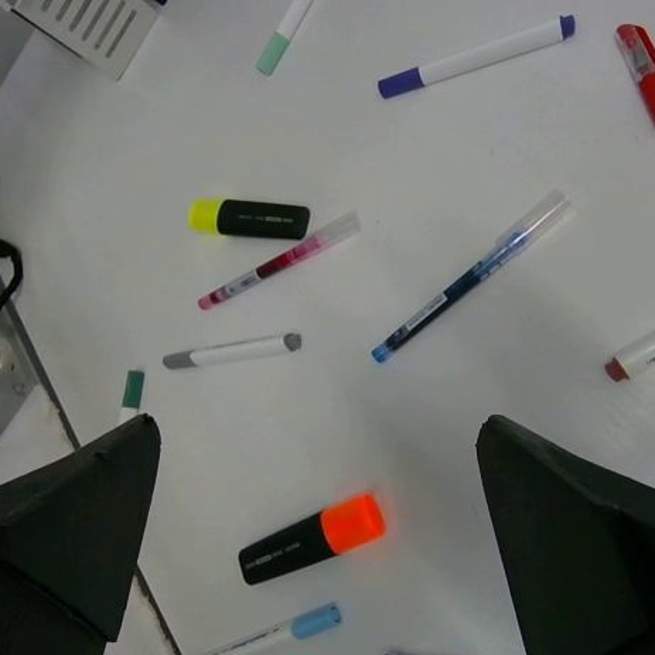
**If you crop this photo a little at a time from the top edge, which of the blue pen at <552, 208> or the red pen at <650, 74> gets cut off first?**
the red pen

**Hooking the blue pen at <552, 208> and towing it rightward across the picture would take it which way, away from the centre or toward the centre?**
away from the centre

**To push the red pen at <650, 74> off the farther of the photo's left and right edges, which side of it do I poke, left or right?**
right

